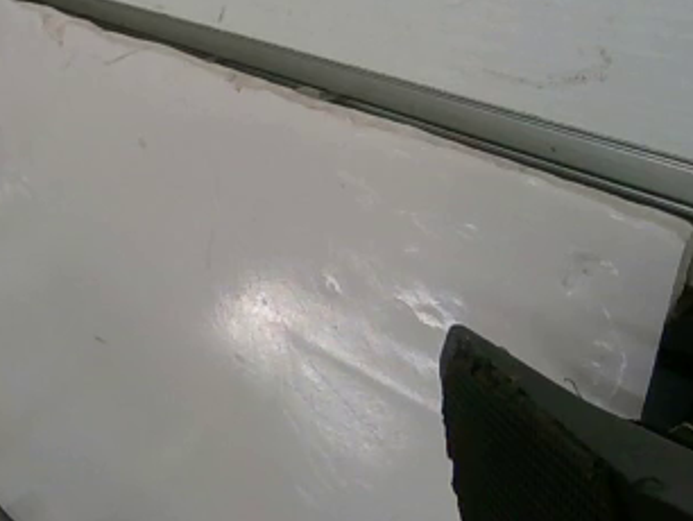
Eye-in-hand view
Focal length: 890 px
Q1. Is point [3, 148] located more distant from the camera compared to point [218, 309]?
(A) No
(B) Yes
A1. B

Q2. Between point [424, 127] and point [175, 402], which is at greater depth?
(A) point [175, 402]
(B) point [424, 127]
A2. A

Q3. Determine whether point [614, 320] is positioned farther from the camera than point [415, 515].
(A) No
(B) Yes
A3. A

